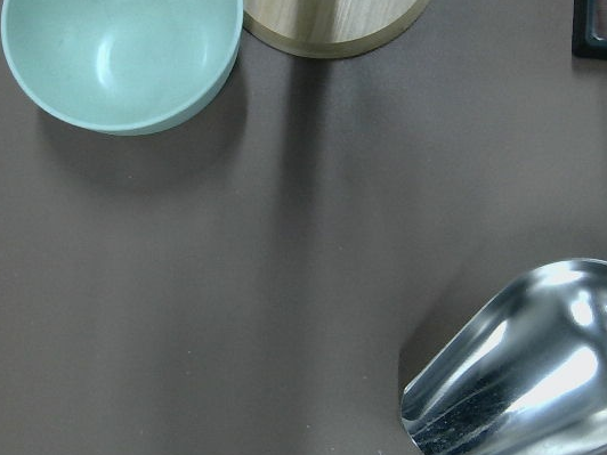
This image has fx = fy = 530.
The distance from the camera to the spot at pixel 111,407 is 0.315m.
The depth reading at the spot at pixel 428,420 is 0.299m.
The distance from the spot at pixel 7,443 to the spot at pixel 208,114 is 0.235m.
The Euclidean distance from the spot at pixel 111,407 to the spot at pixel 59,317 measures 0.064m.
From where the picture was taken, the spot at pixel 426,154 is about 0.328m away.
